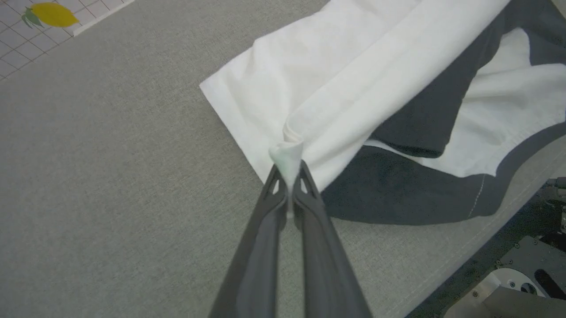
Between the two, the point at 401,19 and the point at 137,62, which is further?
the point at 137,62

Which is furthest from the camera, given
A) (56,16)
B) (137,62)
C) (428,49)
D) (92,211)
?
(56,16)

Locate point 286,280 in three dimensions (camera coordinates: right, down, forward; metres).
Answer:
(0.005, 0.101, 0.169)

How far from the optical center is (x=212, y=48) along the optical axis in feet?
0.756

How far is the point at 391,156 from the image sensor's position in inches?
6.64

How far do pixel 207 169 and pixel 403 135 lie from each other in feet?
0.525

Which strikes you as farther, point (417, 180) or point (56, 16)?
point (56, 16)

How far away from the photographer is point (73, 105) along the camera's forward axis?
0.227 m

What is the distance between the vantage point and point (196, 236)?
17.8 cm

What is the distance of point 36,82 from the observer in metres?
0.252

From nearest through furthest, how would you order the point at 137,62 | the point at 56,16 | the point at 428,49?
the point at 428,49 → the point at 137,62 → the point at 56,16

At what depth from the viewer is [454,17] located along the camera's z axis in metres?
0.171

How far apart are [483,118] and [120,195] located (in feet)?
1.062

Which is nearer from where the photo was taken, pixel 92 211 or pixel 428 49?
pixel 428 49

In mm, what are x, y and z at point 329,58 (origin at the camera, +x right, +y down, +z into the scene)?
(42, -79, 185)

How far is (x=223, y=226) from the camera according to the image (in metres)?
0.179

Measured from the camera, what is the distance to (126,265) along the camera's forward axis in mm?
175

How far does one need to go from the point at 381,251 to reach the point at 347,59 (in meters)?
0.161

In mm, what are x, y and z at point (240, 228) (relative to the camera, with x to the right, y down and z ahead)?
(-32, 63, 178)

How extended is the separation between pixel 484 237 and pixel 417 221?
69mm

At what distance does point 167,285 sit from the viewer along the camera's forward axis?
17.0 cm

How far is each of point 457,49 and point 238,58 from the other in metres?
0.181

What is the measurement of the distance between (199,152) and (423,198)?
0.619ft
